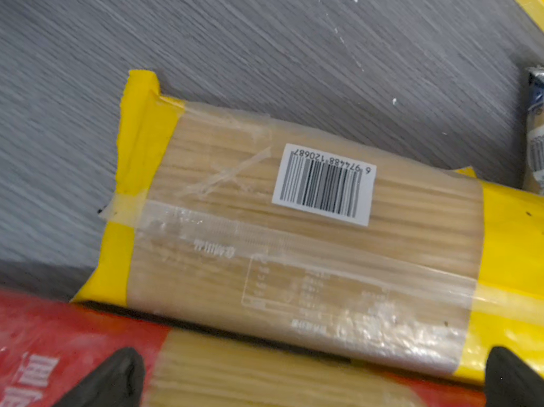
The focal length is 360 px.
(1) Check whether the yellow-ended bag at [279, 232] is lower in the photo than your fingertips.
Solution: no
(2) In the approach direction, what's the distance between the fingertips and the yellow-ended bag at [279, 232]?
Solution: 4.9 centimeters
